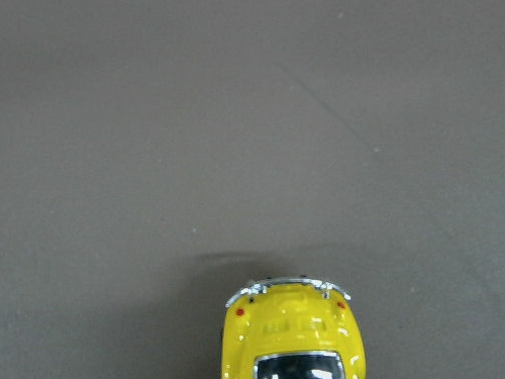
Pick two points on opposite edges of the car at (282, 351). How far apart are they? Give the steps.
Real span ~ 4.6 cm
Opposite edges: (222, 351), (364, 351)
Span in the image = 364 - 222 = 142 px
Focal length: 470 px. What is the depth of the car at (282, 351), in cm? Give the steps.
Distance from the camera = focal length * real span / span in the image = 470 * 4.6 / 142 = 15.2 cm
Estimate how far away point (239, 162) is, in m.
0.18
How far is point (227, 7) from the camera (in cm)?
18.4
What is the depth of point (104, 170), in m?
0.18
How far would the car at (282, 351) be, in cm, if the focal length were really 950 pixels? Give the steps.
Distance from the camera = focal length * real span / span in the image = 950 * 4.6 / 142 = 30.8 cm
